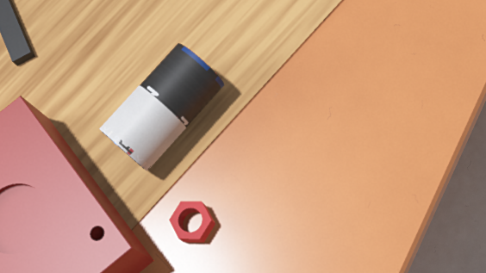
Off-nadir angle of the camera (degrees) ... 20
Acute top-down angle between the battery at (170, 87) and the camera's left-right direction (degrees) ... 48
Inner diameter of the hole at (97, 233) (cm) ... 0.7
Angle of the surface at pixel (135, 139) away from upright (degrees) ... 61
